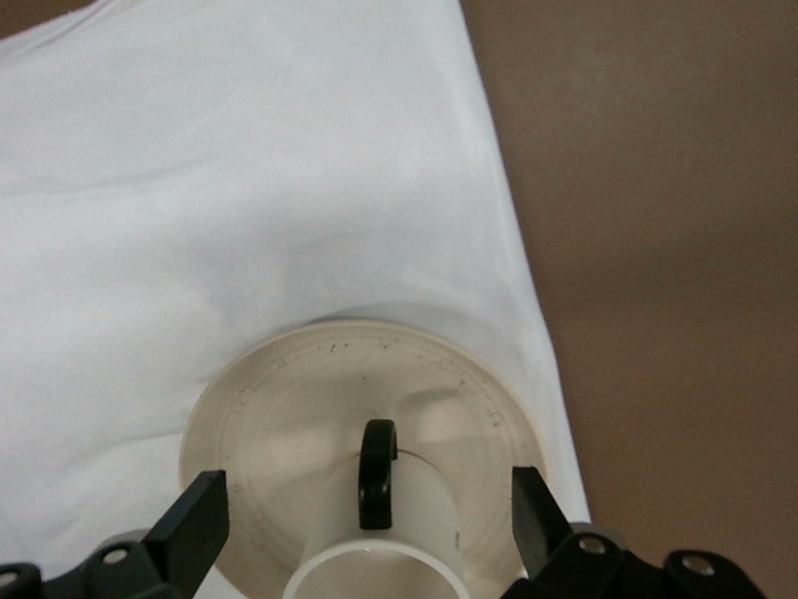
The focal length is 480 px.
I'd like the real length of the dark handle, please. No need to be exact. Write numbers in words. six centimetres
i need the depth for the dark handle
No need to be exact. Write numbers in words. twenty-three centimetres
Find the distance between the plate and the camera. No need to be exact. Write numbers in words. thirty centimetres
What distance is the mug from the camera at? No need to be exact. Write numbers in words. twenty-four centimetres
